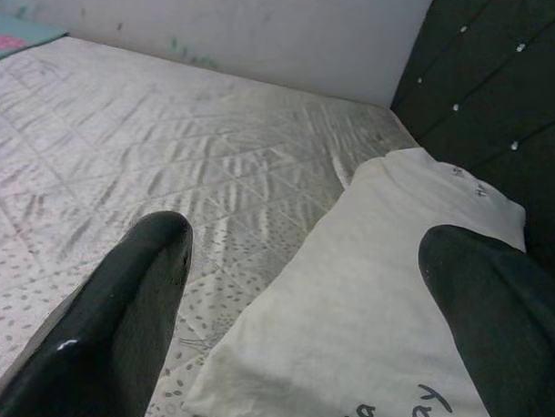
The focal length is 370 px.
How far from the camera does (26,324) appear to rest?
1.358 feet

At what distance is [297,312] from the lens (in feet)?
1.222

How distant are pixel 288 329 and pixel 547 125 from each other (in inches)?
26.75

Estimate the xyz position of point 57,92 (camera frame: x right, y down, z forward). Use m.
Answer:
(-0.527, -0.279, 0.896)

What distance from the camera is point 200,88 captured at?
3.751 ft

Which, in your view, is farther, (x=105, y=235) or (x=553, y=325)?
(x=105, y=235)

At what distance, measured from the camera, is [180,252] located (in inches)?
3.65

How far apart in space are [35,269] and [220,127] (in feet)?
1.891

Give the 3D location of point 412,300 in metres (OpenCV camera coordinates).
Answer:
(0.138, 0.094, 0.371)

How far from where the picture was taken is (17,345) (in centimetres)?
39.4

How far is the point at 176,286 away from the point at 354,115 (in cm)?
123.8

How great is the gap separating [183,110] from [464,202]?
0.724 meters

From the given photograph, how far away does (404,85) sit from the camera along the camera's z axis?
129.7 centimetres

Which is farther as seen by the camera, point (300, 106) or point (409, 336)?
point (300, 106)

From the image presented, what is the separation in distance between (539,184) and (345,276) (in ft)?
1.786

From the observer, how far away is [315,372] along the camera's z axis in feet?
1.112

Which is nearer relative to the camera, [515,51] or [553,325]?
[553,325]

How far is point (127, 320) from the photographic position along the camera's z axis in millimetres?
64

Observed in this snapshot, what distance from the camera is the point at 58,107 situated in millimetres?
835

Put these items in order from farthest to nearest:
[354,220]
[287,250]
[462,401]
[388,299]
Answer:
[287,250] > [354,220] > [388,299] > [462,401]

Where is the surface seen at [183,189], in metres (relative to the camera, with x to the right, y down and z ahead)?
(-0.173, -0.034, 0.688)

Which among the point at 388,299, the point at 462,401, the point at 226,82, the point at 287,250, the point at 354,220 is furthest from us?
the point at 226,82

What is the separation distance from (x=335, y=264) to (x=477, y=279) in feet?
1.127
